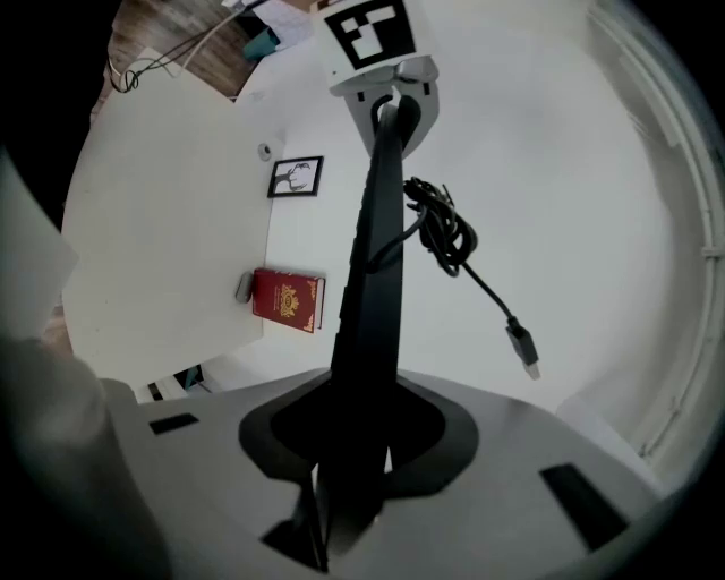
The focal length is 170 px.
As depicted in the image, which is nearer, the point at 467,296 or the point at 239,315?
the point at 467,296

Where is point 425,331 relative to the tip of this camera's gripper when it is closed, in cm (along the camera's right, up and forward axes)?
(18.9, -7.5, 36.3)

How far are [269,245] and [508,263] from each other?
80.0 cm

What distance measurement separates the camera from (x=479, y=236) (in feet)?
1.34

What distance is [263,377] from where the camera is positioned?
68.4 centimetres

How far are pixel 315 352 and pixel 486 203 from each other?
73.2 centimetres

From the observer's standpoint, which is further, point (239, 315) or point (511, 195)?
point (239, 315)

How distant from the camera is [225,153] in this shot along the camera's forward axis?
34.2 cm

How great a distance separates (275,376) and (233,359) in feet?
1.01

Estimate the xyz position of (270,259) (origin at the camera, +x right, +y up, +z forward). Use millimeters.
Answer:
(-353, 105, 602)

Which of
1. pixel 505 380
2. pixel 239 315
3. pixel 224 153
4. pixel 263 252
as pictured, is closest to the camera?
pixel 224 153

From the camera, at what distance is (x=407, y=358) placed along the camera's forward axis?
1.607ft

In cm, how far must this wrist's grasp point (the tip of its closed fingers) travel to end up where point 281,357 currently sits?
66.4

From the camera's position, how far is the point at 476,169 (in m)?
0.39

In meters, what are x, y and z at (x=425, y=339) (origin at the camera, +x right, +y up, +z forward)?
(0.183, -0.152, 0.471)

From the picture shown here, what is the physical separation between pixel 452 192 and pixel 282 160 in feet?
2.00

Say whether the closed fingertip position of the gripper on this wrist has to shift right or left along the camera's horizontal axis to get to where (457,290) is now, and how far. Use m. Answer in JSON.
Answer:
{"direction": "right", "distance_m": 0.269}

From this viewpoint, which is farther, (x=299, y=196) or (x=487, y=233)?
(x=299, y=196)

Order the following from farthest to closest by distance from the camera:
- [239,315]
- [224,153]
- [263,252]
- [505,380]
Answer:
[263,252] > [239,315] > [505,380] > [224,153]

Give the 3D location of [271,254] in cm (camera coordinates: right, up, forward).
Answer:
(-34.8, 12.6, 59.9)

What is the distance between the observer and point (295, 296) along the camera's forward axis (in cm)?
52.2

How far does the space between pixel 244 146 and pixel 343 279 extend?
1.812ft

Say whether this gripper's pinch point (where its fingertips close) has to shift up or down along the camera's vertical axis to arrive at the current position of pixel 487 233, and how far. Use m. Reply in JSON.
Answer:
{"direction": "up", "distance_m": 0.202}

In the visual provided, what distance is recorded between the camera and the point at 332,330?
55.5cm

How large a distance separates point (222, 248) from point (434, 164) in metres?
0.68

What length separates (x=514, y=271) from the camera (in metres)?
0.39

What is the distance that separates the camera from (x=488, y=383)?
16.59 inches
